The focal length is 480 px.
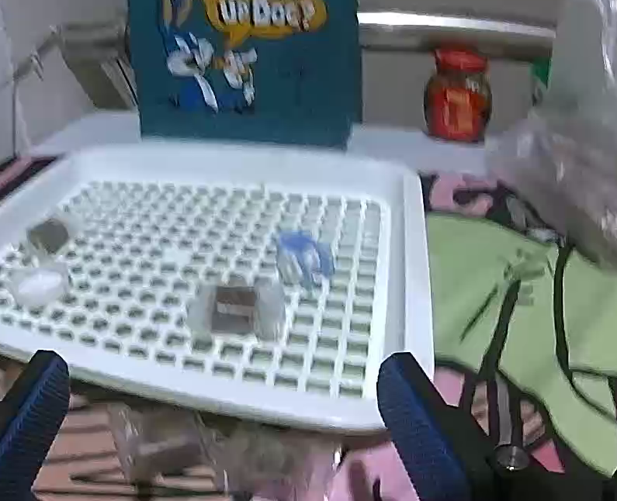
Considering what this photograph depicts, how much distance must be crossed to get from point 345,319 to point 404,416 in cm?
16.4

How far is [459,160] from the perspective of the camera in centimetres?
49.4

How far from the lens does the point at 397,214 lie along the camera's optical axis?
34.7 cm

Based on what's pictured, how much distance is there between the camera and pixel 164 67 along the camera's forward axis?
1.694 ft

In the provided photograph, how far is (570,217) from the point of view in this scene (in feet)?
1.128

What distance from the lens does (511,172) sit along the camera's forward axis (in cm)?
41.0

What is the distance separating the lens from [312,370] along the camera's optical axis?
236mm

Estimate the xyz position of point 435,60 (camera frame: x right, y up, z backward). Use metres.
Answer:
(0.173, 0.241, -0.571)

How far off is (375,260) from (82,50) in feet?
1.830

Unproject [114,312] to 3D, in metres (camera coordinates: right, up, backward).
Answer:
(-0.116, -0.039, -0.270)

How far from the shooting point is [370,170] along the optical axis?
0.385m

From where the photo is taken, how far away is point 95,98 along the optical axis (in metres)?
0.706

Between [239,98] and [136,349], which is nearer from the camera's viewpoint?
[136,349]

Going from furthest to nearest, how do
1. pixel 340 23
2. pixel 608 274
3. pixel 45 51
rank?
pixel 45 51 → pixel 340 23 → pixel 608 274

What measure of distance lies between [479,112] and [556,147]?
0.532 feet

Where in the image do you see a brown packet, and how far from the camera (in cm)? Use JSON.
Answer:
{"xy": [235, 311], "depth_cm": 24.0}

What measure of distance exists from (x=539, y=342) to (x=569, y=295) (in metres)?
0.059

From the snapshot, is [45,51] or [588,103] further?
[45,51]
